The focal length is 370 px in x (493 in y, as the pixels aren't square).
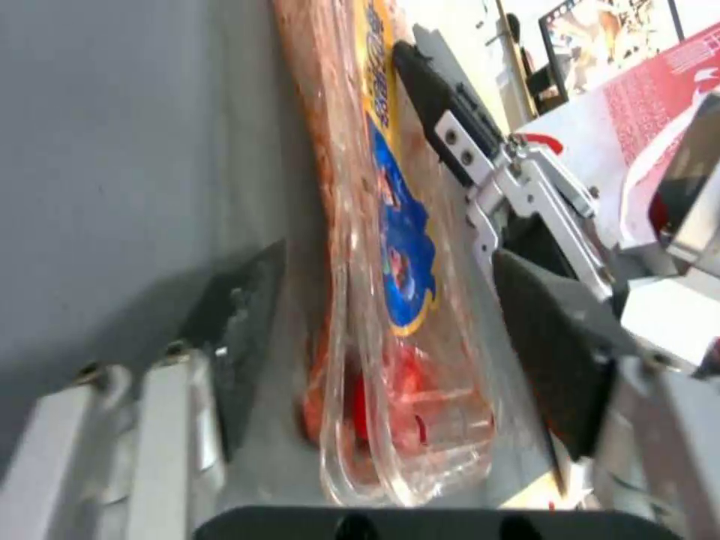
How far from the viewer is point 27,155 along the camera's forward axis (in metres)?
0.078

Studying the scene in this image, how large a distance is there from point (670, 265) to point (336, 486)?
143 millimetres

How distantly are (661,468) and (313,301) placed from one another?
0.105 meters

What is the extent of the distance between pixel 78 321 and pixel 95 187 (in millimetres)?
25

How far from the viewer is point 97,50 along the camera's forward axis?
0.316 feet

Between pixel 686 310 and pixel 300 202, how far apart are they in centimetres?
15.0

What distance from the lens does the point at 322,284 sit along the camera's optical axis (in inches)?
5.76

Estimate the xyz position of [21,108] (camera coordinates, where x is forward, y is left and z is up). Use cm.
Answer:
(8.0, 7.5, 2.7)

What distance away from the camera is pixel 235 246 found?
0.382 feet

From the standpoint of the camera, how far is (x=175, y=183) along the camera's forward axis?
105 millimetres

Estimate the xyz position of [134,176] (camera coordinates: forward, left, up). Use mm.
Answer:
(96, 60, 19)

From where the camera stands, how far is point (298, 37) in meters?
0.148

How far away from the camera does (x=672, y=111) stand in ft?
0.945

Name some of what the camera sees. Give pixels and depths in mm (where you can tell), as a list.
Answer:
- takeout bag [660,82]: 304 mm
- clear plastic tray [391,247]

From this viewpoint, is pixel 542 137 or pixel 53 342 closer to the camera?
pixel 53 342

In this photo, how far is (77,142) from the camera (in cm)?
8.7

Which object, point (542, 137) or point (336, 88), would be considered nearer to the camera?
point (336, 88)

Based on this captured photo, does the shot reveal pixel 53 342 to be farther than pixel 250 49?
No
